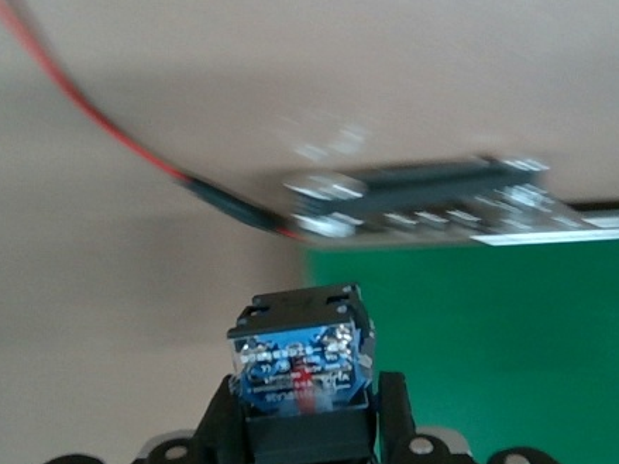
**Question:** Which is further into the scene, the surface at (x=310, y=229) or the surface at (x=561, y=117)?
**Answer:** The surface at (x=561, y=117).

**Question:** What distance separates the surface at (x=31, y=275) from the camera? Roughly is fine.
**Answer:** About 32 centimetres.

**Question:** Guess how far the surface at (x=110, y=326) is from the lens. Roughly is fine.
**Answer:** About 34 centimetres.

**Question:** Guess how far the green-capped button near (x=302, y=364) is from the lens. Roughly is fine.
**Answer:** About 14 centimetres.

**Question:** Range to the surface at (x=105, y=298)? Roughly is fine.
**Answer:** About 33 centimetres.

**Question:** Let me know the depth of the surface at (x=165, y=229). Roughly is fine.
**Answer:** About 31 centimetres.

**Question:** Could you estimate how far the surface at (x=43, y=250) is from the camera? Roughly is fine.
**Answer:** About 32 centimetres.

